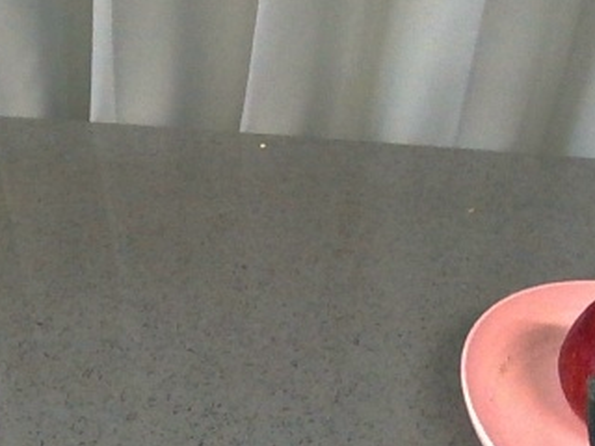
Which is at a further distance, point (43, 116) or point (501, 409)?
point (43, 116)

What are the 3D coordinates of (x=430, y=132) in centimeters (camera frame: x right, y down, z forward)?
(12.7, -8.7, 73.8)

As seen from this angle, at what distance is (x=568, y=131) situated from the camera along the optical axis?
2.446 ft

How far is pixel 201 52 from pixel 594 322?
0.464 metres

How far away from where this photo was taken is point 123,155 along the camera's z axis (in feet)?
2.312

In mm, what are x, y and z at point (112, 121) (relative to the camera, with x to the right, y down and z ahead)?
(-195, -107, 768)

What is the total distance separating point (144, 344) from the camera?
1.530 feet

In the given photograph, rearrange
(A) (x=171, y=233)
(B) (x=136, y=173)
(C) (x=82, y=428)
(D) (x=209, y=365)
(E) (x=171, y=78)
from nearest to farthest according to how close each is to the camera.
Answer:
(C) (x=82, y=428)
(D) (x=209, y=365)
(A) (x=171, y=233)
(B) (x=136, y=173)
(E) (x=171, y=78)

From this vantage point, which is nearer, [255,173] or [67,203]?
[67,203]

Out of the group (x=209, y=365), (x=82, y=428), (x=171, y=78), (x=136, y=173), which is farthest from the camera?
(x=171, y=78)

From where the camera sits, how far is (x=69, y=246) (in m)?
0.562

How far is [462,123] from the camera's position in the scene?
72.8 cm

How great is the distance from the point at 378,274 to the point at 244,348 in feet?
0.429

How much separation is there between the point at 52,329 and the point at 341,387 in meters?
0.190

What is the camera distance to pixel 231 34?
2.395 ft

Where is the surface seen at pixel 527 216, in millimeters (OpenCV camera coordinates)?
(188, -5, 638)

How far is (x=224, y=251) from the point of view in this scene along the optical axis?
22.29 inches

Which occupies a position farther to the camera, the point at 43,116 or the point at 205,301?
the point at 43,116

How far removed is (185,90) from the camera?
0.750 m

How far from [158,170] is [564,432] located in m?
0.410

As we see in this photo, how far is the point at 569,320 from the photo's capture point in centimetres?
49.9

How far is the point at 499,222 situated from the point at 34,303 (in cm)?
37.3

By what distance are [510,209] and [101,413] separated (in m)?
0.391
